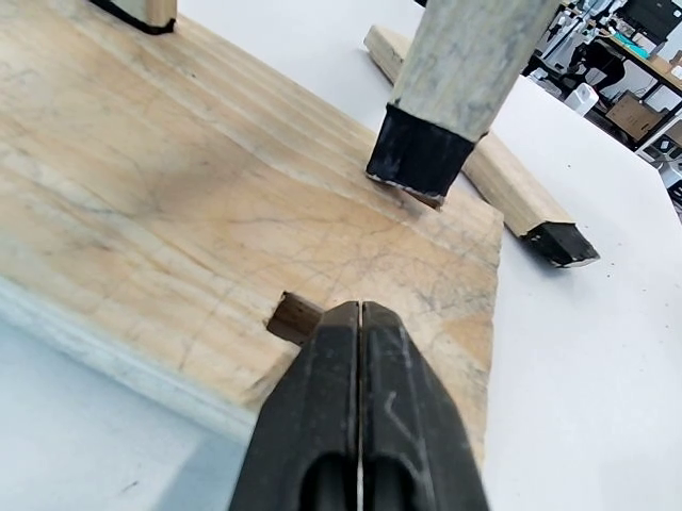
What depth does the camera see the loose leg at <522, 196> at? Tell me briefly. Maybe 21.1 centimeters.
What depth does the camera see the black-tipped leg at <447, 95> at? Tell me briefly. Maybe 13.7 centimeters.
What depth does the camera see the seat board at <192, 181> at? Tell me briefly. Maybe 10.7 centimeters.
